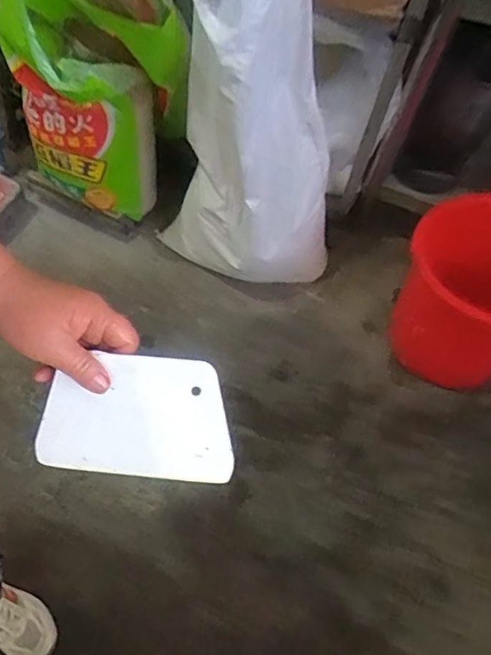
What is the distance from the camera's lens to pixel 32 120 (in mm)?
1221

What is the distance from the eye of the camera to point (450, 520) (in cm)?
120.1

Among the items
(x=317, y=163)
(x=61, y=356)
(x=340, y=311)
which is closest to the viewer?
(x=61, y=356)

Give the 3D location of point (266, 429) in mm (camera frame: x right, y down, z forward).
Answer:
(42, 234, 1255)

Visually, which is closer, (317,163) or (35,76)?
(35,76)

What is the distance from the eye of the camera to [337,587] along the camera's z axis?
3.578 feet

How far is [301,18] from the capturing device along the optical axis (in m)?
0.973

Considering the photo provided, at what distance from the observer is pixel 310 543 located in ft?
3.723

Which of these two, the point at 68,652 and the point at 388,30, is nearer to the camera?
the point at 68,652

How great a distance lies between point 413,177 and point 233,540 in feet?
3.206

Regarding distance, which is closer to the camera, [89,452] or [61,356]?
[61,356]

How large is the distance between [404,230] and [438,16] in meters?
0.510

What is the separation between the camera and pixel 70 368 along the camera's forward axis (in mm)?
378

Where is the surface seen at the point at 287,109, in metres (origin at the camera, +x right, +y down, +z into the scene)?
(0.068, -0.393, 1.098)

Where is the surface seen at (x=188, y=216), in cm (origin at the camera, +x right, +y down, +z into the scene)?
(-14.4, -26.0, 137.0)

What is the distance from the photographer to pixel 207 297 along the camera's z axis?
1.483 meters

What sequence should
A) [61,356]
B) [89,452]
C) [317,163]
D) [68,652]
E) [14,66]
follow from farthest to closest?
[317,163] → [14,66] → [68,652] → [89,452] → [61,356]

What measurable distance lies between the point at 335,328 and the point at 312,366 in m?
0.116

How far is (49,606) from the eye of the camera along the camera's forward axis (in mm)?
998

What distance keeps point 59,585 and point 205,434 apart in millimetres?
824

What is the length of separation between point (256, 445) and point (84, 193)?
0.730 meters

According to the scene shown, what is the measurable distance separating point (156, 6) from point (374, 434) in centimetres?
96.9

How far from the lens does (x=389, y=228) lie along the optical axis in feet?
5.130
